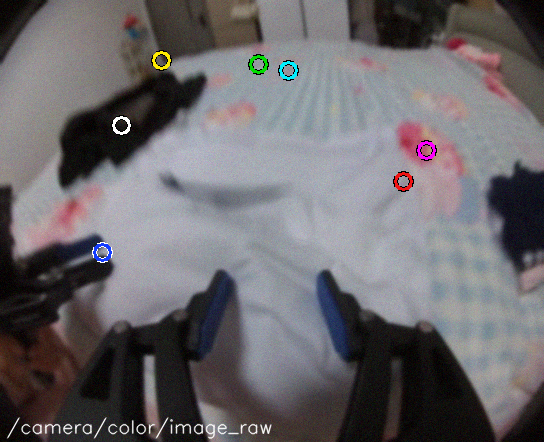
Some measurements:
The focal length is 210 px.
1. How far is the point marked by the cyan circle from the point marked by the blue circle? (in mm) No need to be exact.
Around 656 mm.
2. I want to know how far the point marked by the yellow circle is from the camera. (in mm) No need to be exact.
Close to 1964 mm.
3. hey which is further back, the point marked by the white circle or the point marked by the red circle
The point marked by the white circle, by depth.
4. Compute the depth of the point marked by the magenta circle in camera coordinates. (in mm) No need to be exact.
The depth is 217 mm.
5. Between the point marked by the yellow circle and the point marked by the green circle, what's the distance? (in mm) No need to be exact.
I'd say 2575 mm.
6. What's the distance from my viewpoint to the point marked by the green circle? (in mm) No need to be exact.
Close to 631 mm.
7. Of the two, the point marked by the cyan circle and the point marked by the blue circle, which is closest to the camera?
The nearer one is the point marked by the blue circle.
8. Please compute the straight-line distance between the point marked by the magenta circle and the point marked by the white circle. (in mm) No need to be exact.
Around 527 mm, point to point.
